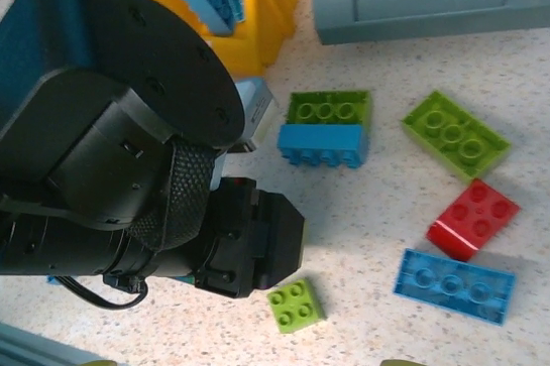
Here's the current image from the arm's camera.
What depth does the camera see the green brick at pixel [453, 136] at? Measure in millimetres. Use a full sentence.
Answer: In camera coordinates, the green brick at pixel [453, 136] has a depth of 267 millimetres.
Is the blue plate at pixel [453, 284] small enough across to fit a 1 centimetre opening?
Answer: Nope
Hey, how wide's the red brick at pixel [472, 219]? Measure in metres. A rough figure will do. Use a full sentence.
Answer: The span of the red brick at pixel [472, 219] from edge to edge is 0.03 metres.
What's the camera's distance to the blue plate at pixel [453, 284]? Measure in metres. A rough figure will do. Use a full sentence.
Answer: The range from the camera to the blue plate at pixel [453, 284] is 0.24 metres.
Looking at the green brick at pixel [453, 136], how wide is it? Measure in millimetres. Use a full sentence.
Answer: Side to side, the width of the green brick at pixel [453, 136] is about 33 millimetres.
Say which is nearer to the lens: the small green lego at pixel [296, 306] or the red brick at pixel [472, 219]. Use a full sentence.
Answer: For the small green lego at pixel [296, 306] versus the red brick at pixel [472, 219], closer to the camera is the red brick.
